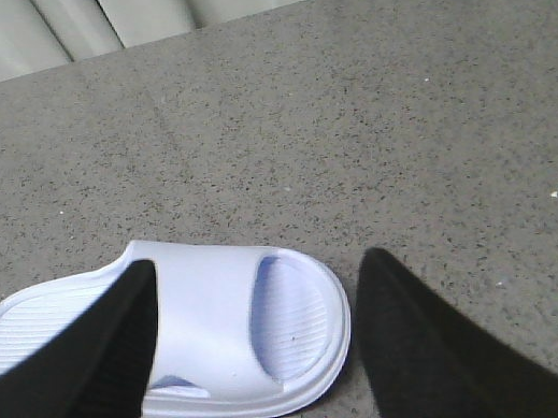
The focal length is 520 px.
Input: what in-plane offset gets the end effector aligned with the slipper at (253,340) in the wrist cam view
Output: 0.2 cm left and 11.5 cm down
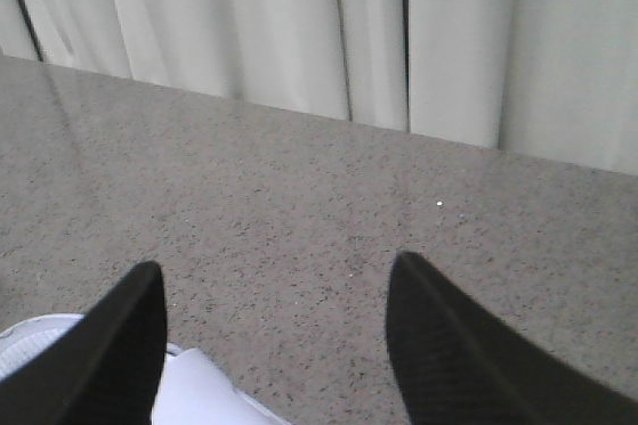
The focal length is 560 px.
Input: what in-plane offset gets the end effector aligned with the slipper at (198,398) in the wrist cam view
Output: 3.8 cm left and 14.6 cm down
